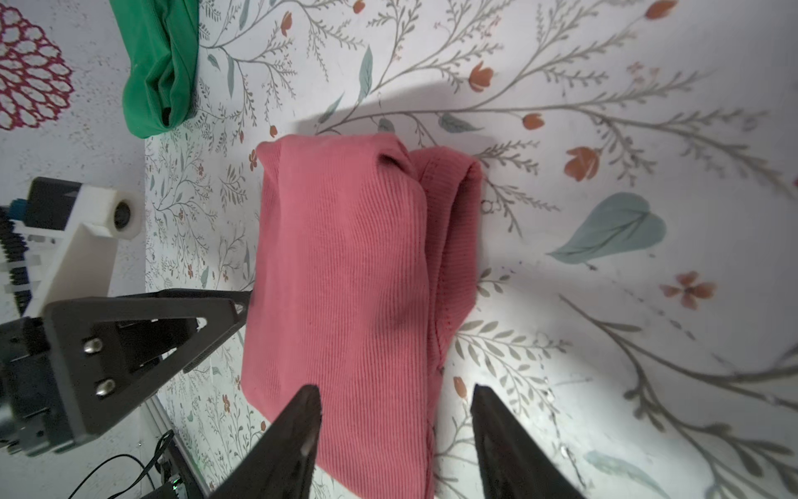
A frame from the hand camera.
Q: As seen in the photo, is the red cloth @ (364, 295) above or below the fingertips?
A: above
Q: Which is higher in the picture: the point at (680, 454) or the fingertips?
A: the fingertips
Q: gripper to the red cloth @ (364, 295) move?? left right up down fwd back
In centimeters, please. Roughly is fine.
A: left: 1 cm, up: 2 cm and forward: 4 cm
